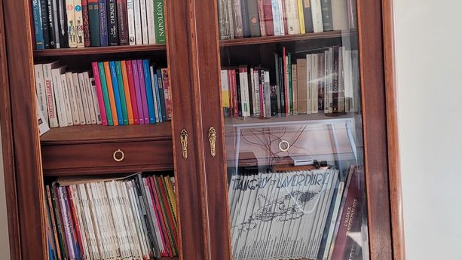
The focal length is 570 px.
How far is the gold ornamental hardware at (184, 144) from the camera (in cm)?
182.2
